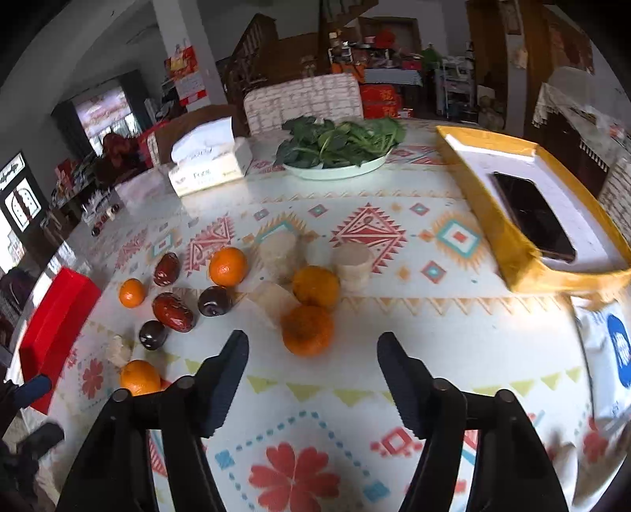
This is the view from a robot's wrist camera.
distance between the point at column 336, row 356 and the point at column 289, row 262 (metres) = 0.079
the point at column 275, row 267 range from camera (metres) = 0.186
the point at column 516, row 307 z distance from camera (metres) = 0.138
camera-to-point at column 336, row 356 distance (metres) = 0.152
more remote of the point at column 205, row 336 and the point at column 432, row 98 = point at column 432, row 98
